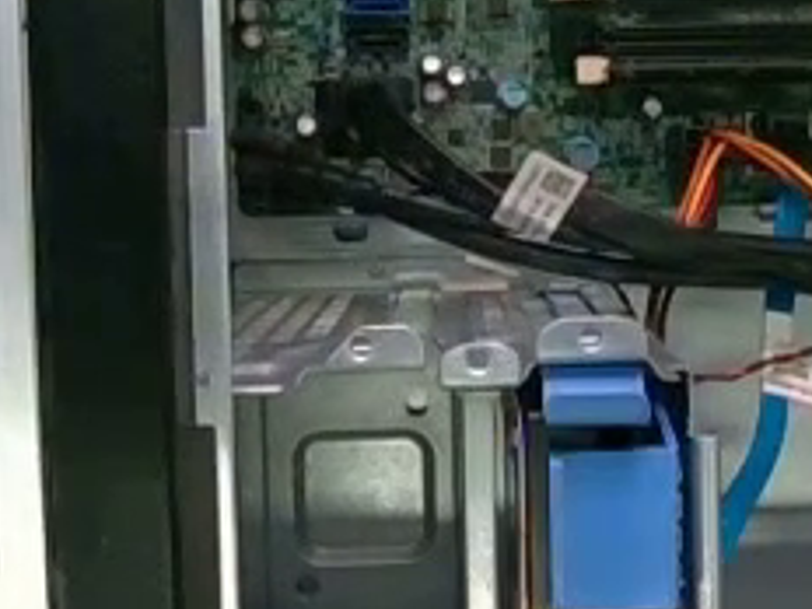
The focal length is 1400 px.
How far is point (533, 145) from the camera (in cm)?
35.9
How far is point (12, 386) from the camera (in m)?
0.38
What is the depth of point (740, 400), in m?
0.32
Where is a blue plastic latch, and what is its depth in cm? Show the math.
Pixel: (610, 488)
Edges: (550, 492), (679, 488)
Span in pixels = √((679 − 550)² + (492 − 488)²) = 129 px
True span ≈ 2.1 cm
Depth = focal length × true span ÷ span in pixels = 1400 × 2.1 ÷ 129 = 22.8 cm
